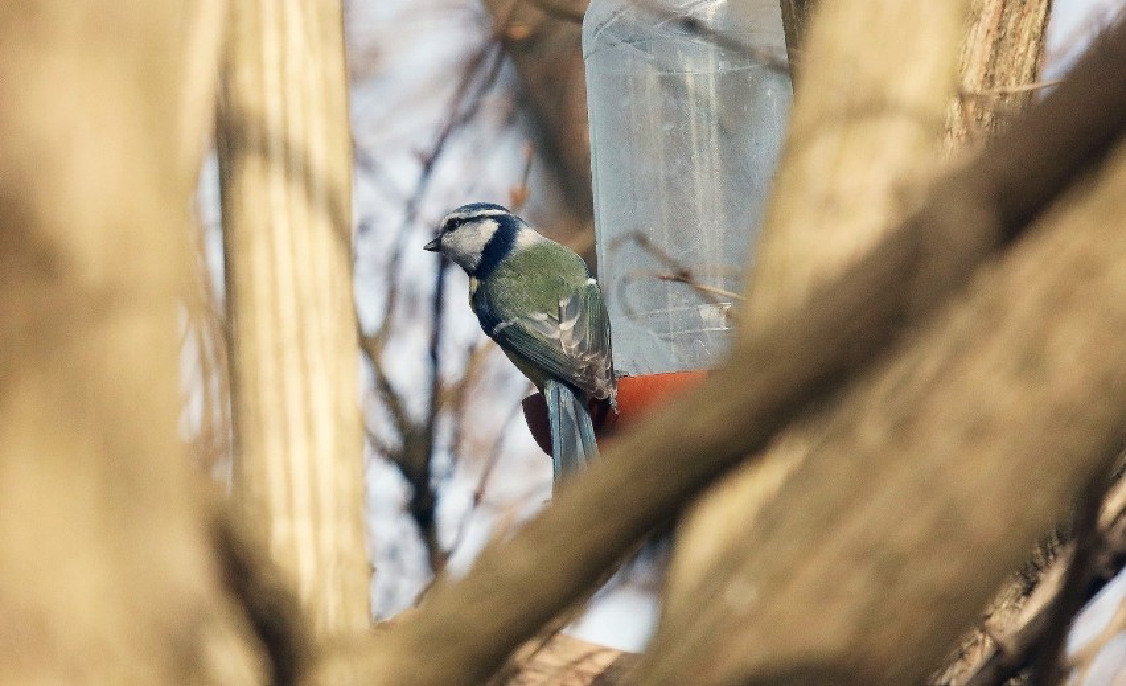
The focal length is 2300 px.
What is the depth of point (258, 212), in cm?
57.9
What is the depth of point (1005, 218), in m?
0.422
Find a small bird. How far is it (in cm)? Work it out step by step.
Position in the image: (538, 319)
Opposite edges: (477, 202), (596, 454)
Apparent size = √((596 - 477)² + (454 - 202)²) = 279 px
Real size ≈ 10.8 cm
Depth = focal length × real size / apparent size = 2300 × 10.8 / 279 = 89.0 cm
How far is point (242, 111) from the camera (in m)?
0.584
